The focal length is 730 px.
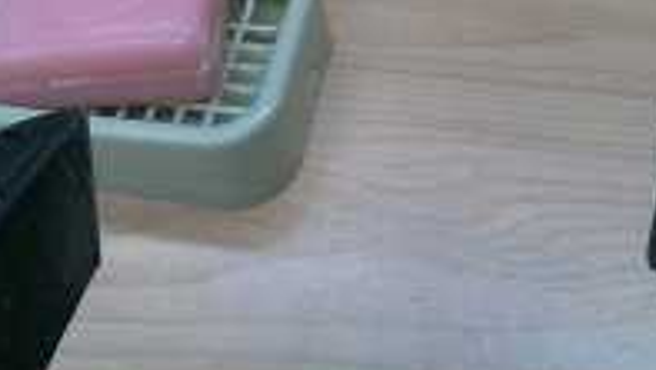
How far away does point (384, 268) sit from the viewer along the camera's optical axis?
209 mm

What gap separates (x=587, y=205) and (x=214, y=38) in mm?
120

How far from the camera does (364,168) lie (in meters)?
0.227

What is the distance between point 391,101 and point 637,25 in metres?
0.090

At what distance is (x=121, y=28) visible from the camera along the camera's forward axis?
0.209 m

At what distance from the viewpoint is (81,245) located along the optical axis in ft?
0.304

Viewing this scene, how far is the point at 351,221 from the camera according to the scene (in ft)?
0.716

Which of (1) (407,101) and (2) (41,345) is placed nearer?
(2) (41,345)

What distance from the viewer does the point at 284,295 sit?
20.8 cm

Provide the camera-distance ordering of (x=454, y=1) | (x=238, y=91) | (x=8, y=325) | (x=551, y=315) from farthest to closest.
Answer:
(x=454, y=1)
(x=238, y=91)
(x=551, y=315)
(x=8, y=325)

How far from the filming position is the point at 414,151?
0.228 metres

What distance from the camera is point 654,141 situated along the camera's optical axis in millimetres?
222

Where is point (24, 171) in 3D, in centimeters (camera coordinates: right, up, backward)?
(-3.4, 0.2, -8.0)

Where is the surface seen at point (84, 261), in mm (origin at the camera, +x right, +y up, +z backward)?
(-32, -10, -95)

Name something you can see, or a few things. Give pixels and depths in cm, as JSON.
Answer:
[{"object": "soap", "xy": [94, 21], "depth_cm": 21.1}]

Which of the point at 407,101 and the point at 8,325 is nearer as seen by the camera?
the point at 8,325

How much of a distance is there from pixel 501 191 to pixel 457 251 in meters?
0.024

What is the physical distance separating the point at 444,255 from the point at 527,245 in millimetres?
24
